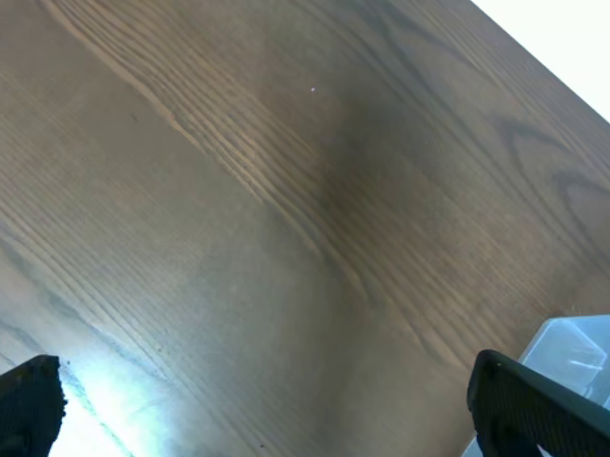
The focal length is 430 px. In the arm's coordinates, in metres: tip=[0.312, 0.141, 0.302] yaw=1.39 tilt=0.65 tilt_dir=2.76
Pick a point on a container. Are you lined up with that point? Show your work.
Container: pixel (606, 354)
Going straight down, the gripper lands at: (204, 319)
Error right in the image ≈ 0.339 m
Error up in the image ≈ -0.024 m
Image right, in the arm's axes = (cos(yaw), sin(yaw)) = (cos(1.39), sin(1.39)) = (0.180, 0.984)
Image up, in the arm's axes = (-sin(yaw), cos(yaw)) = (-0.984, 0.180)
Move = error right × image right + error up × image up = 0.339 × (0.180, 0.984) + (-0.024) × (-0.984, 0.180) = (0.085, 0.329) m
Goal = tip + move = (0.312, 0.141) + (0.085, 0.329) = (0.397, 0.470) m
Distance to move = √(0.085² + 0.329²) = 0.340 m
Lined up (within 0.02 m)? 0.340 ≥ 0.02, so no
